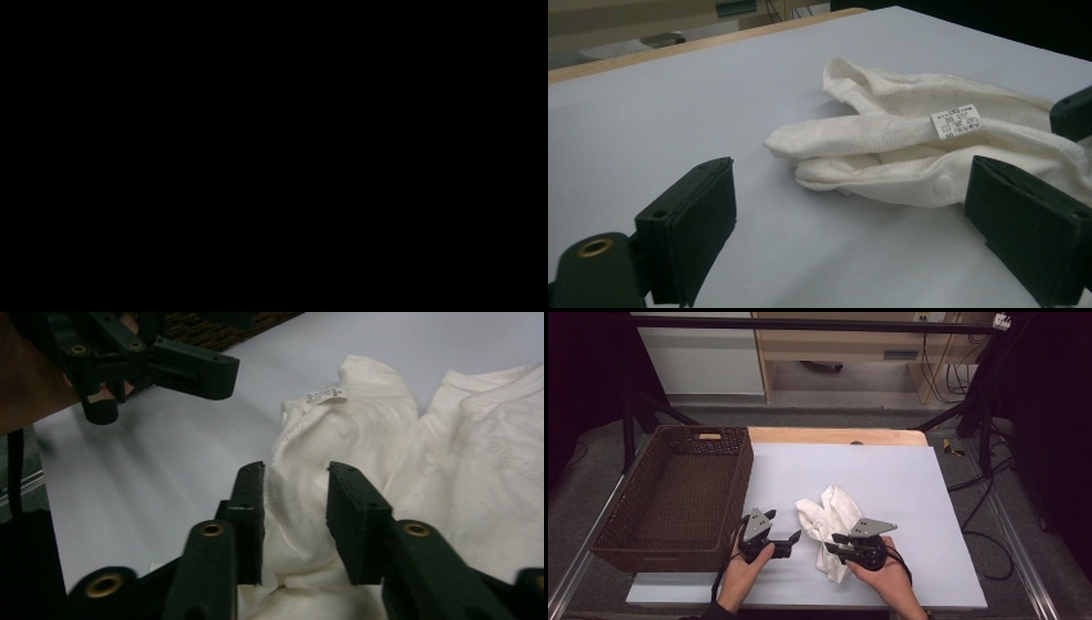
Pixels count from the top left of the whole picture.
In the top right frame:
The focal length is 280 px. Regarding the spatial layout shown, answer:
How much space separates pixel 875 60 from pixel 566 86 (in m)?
0.34

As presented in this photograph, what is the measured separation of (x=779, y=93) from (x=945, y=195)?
20.2 centimetres

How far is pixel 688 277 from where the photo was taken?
0.224ft

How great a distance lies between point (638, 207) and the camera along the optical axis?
0.17 m

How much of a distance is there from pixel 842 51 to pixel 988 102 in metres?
0.24

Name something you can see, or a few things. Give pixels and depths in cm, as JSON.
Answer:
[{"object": "cloth", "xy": [906, 167], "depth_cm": 12.8}, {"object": "small printed label", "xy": [953, 121], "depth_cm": 11.9}]

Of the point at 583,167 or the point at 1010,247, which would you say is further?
the point at 583,167

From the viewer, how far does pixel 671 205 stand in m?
0.07

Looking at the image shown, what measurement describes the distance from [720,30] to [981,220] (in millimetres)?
2061

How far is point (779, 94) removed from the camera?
280 mm

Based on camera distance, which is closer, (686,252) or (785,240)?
(686,252)

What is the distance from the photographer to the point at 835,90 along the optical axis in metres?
0.22

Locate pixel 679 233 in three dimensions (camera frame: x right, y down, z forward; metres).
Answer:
(-0.033, 0.019, 0.064)

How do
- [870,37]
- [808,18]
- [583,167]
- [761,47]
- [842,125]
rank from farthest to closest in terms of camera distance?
1. [808,18]
2. [870,37]
3. [761,47]
4. [583,167]
5. [842,125]

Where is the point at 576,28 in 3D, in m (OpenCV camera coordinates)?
(-0.914, -0.468, 1.039)

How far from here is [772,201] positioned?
17.9cm

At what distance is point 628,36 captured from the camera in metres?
1.15

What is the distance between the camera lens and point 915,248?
15.6 centimetres
